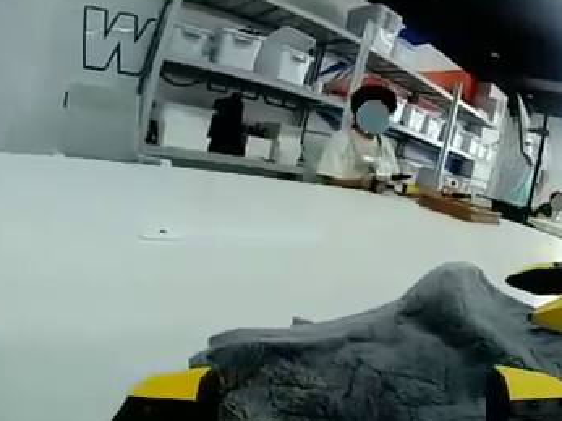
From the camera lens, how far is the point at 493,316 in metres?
0.175

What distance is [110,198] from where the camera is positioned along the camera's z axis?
517 mm

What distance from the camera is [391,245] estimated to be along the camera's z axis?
0.575 m

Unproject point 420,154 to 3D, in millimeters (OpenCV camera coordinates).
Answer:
(1621, -675, 3770)

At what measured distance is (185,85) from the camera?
248.9 cm

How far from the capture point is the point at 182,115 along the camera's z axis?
2.128 meters

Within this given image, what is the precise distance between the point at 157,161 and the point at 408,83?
2.776 meters

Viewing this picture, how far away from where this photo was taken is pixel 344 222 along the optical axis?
2.237 feet

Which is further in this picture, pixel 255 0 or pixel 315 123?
pixel 315 123

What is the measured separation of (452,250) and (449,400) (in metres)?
0.574

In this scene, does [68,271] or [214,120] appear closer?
[68,271]

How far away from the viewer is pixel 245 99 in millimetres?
2800

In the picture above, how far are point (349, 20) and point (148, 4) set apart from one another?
176.1 centimetres

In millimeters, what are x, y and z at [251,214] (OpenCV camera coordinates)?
(-51, 7, 602)

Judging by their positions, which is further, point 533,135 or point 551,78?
point 551,78

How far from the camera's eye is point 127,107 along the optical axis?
170.4 cm

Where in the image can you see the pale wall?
[34, 13]

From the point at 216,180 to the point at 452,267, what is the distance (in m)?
0.758
